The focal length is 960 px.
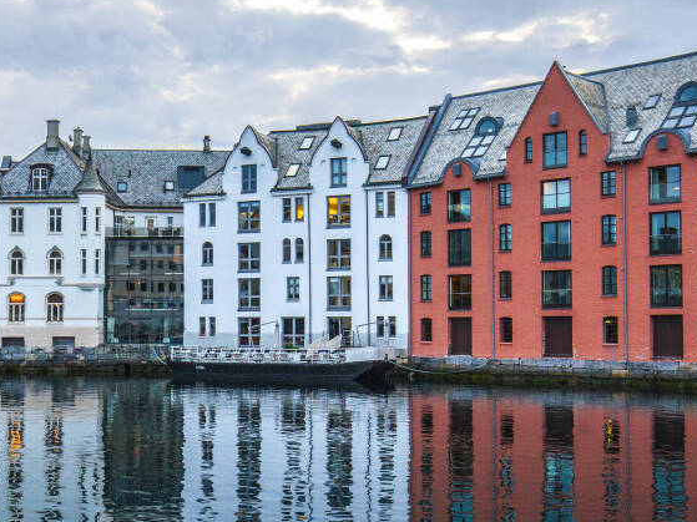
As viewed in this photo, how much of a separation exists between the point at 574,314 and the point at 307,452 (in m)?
36.1

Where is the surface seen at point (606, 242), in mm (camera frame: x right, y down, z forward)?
(16349, -1136, 64226)

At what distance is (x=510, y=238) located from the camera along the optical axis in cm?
6828

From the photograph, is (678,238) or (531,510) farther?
(678,238)

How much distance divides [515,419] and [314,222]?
119ft

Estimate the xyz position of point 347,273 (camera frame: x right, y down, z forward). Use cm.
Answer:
(-23, 101, 7509)

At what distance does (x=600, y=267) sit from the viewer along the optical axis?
64198 millimetres

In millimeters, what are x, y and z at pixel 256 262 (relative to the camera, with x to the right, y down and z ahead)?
(-7628, 137, 78115)

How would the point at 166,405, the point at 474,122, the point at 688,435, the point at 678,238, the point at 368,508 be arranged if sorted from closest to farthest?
the point at 368,508 → the point at 688,435 → the point at 166,405 → the point at 678,238 → the point at 474,122

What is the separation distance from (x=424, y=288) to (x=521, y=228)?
8719mm

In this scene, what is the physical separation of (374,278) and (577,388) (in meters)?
19.9

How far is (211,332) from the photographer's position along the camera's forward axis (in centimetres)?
7875

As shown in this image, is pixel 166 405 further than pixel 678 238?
No

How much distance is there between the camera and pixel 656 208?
62.4m

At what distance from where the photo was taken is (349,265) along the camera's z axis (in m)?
75.1

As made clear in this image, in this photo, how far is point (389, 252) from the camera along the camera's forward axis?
73822 millimetres

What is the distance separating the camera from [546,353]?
216ft

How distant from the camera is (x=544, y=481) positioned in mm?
27186

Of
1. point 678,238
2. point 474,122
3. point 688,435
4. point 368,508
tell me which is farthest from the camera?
point 474,122

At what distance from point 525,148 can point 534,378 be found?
16.4 m

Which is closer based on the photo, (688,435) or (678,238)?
(688,435)

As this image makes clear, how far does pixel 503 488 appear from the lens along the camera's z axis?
1024 inches

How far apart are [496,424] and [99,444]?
1665 cm
